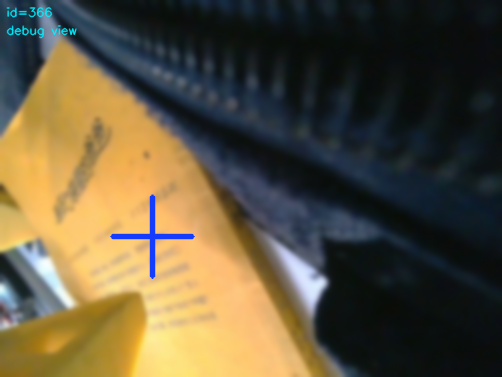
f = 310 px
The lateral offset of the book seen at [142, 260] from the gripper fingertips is 50 millimeters to the left.
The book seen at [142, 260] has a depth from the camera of 136 millimeters.
